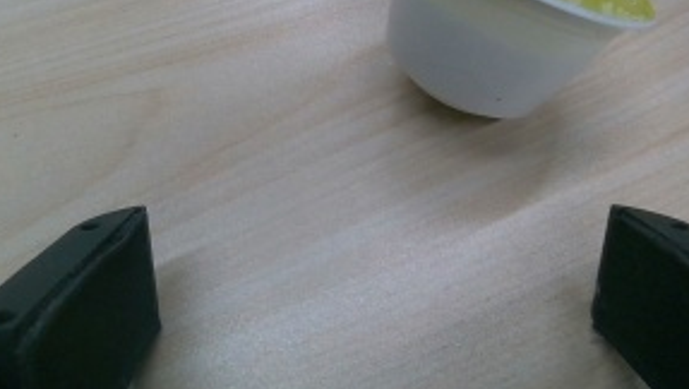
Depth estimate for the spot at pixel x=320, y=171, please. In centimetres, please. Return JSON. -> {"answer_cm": 12.9}
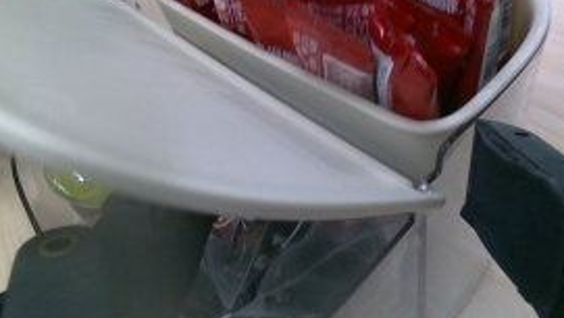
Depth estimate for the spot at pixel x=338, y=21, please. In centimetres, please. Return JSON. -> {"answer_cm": 12.3}
